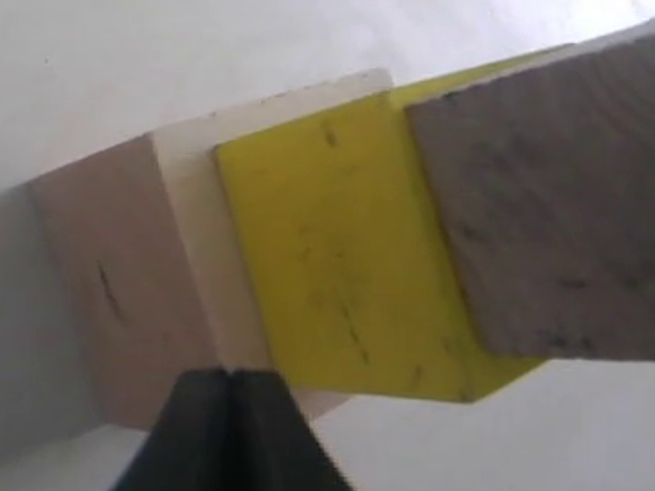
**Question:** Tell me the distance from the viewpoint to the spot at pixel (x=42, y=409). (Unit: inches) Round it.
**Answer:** Maybe 10 in.

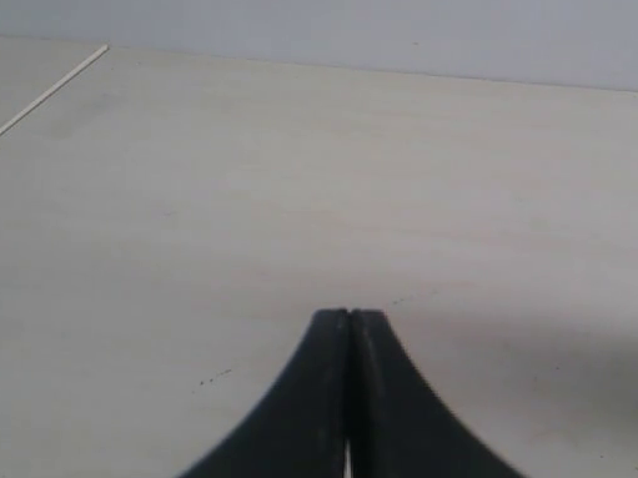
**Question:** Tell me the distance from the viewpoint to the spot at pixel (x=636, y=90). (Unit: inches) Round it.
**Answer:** Maybe 25 in.

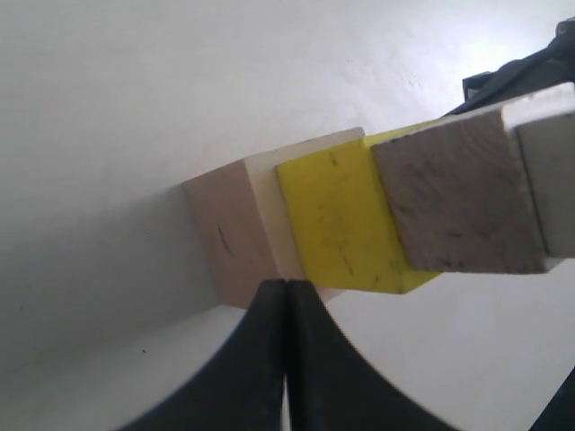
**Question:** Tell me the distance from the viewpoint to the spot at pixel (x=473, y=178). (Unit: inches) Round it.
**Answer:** Maybe 5 in.

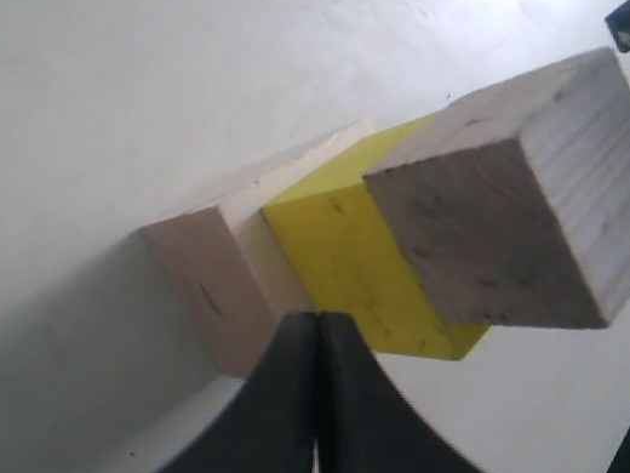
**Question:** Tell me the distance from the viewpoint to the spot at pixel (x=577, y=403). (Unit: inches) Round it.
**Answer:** Maybe 17 in.

